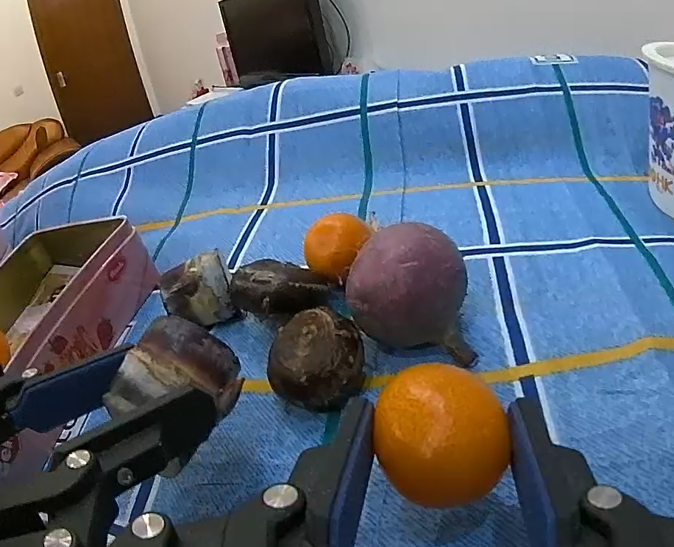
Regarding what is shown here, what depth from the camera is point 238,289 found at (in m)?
0.206

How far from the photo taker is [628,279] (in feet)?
0.577

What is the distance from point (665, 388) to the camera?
0.412 feet

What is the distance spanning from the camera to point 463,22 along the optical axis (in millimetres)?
1231

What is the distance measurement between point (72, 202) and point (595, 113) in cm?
48.1

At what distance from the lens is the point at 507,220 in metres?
0.242

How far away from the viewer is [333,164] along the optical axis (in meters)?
0.336

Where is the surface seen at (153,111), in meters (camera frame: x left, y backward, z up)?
(1.921, -4.105, 1.609)

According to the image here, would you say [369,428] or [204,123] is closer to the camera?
[369,428]

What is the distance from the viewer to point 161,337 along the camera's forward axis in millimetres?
140

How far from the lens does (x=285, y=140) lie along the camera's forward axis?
1.152 ft

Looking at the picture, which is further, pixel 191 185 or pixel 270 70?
pixel 270 70

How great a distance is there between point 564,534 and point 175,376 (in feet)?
0.378

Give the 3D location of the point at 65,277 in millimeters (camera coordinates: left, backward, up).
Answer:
(231, -330, 0)

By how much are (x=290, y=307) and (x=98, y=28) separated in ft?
15.077

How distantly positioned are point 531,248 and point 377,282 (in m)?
0.101

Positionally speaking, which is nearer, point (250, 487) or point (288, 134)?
point (250, 487)
